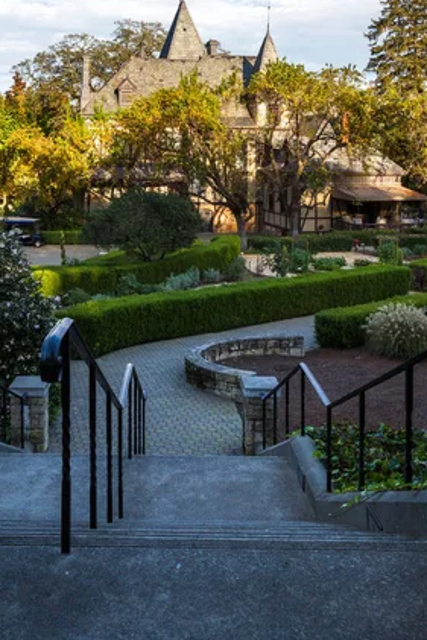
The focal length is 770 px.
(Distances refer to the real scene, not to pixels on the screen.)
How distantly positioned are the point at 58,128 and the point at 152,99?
14083 mm

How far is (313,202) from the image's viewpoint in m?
37.9

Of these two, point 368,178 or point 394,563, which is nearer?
point 394,563

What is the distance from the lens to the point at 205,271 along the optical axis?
84.7 feet

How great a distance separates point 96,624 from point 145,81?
47.4 metres

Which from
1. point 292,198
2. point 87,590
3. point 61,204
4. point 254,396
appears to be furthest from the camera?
point 61,204

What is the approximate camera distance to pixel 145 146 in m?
35.3

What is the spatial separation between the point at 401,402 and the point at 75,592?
8145 mm

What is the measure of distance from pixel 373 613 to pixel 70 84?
6049cm

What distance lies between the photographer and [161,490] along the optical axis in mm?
6125

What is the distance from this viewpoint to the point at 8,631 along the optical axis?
291cm

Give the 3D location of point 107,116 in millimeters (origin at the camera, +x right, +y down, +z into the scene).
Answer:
(-5372, -10283, 38333)

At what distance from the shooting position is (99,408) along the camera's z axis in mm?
12131

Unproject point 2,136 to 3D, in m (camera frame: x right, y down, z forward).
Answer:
(-14.69, -12.80, 53.12)

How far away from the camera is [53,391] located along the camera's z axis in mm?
11263

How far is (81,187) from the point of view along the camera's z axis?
39.9 meters

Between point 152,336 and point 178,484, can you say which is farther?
point 152,336

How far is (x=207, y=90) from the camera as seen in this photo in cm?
3542

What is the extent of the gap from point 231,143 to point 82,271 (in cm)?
1420

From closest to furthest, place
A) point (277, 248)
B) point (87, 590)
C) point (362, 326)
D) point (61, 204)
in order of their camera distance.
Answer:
point (87, 590) < point (362, 326) < point (277, 248) < point (61, 204)

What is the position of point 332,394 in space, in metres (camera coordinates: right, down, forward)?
(1.79, 1.12, 11.61)

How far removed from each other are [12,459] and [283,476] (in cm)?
221

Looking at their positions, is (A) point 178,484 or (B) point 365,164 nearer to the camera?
(A) point 178,484
